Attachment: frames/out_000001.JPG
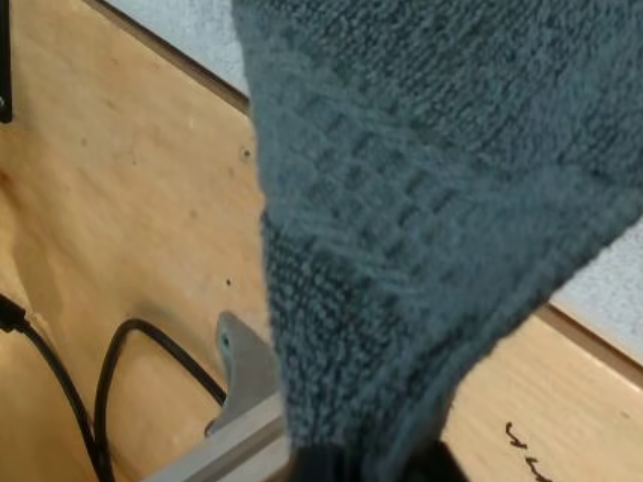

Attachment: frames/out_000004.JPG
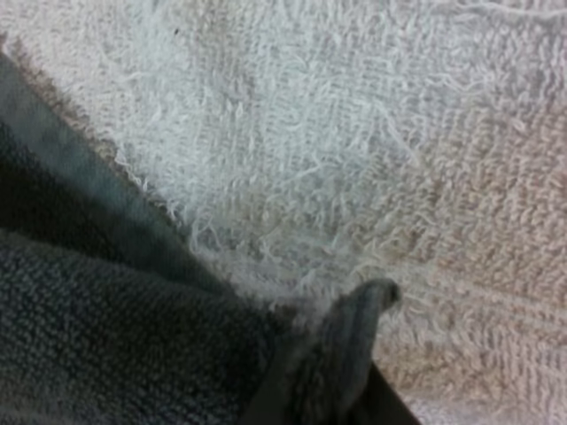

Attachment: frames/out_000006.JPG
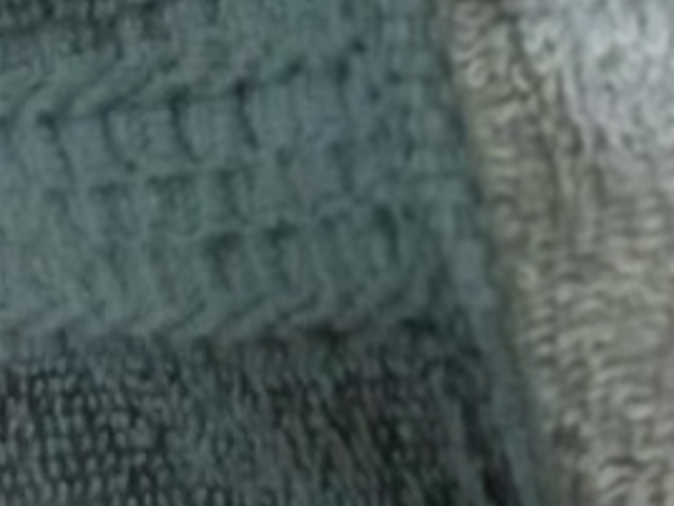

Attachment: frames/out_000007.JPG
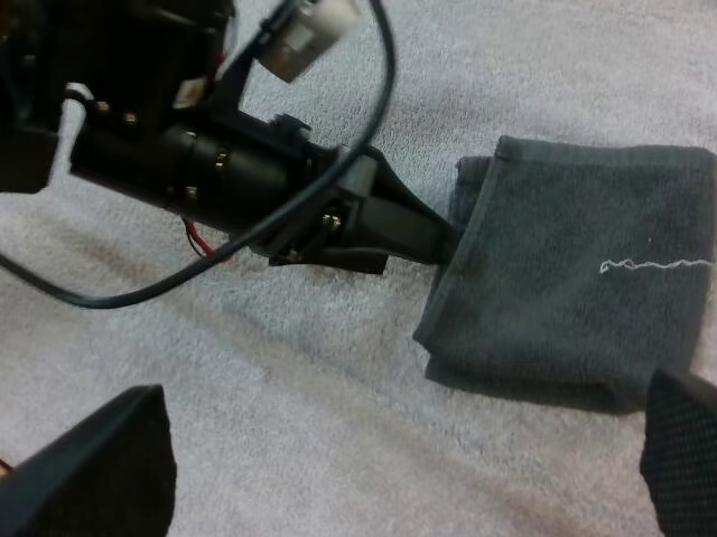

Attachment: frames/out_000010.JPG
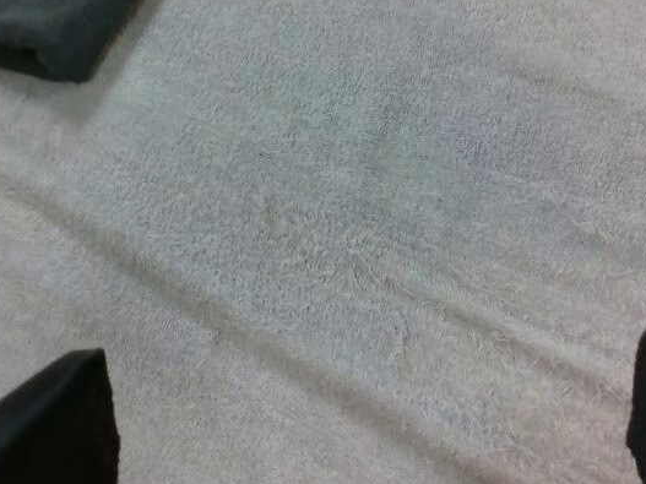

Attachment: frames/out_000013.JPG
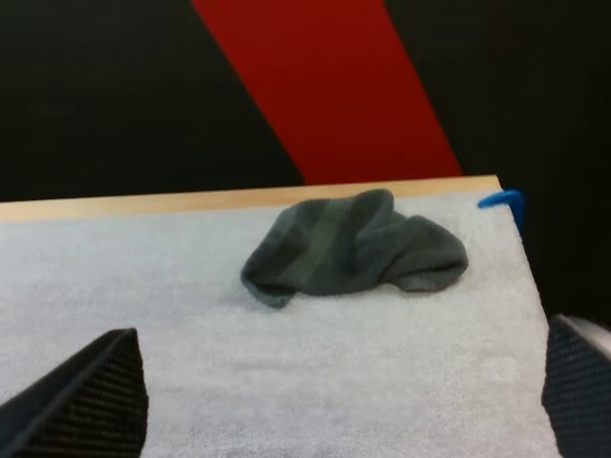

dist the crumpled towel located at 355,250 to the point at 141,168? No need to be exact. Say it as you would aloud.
Fifty-five centimetres
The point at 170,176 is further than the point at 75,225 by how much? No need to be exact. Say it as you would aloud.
Twenty-four centimetres
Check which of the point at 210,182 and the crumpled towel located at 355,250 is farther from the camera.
The point at 210,182
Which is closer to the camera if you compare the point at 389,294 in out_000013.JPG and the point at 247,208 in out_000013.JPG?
The point at 389,294 in out_000013.JPG
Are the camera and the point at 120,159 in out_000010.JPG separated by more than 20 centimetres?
Yes
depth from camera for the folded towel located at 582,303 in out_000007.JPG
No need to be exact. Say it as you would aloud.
Thirty-eight centimetres
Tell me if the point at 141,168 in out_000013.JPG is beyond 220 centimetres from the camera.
No
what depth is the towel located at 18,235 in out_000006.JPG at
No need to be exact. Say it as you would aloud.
Fourteen centimetres
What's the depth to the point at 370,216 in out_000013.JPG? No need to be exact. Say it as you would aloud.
Sixty-seven centimetres
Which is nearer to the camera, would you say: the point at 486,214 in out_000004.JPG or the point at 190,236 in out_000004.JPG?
The point at 486,214 in out_000004.JPG
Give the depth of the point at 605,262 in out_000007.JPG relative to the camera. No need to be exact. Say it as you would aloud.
Thirty-eight centimetres
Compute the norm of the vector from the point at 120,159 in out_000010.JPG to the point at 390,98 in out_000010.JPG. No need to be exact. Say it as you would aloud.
Nineteen centimetres
